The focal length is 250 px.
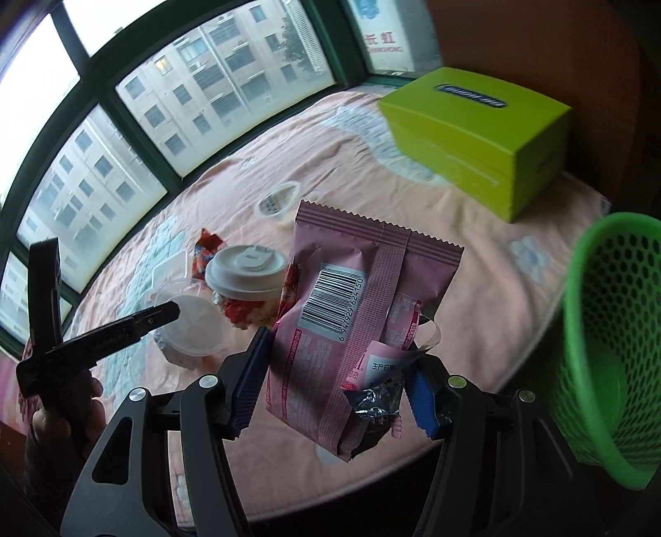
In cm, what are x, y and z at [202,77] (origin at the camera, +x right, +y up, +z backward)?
(-34.8, 50.7, -47.3)

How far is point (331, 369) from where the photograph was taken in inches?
3.52

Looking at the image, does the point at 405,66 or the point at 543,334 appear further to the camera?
the point at 405,66

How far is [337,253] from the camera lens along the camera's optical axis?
9.2 cm

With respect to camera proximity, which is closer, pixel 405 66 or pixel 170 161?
pixel 170 161

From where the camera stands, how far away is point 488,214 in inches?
8.79

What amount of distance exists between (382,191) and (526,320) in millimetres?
218

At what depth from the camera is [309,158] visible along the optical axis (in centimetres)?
41.2

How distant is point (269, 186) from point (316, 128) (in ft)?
0.66

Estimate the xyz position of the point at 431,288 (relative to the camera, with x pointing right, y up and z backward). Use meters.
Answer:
(0.033, -0.007, -0.081)

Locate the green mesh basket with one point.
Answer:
(612,331)

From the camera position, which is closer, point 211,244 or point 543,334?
point 543,334

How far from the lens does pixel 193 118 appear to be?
1.757 ft

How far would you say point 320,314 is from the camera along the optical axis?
93 millimetres

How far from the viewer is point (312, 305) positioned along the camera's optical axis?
0.09 m

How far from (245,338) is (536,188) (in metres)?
0.34

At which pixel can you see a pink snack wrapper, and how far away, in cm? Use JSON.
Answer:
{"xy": [351, 297], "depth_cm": 8.9}

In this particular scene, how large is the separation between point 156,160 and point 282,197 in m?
0.50

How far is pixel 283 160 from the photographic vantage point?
450mm
